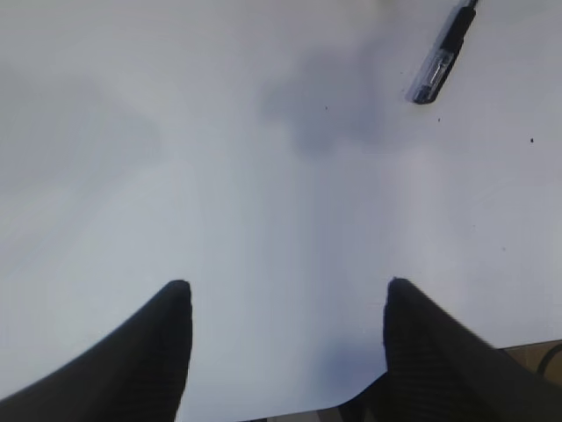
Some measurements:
**Question:** Is the pen inside 10 cm of the manipulator's finger tips? Answer yes or no.
**Answer:** No

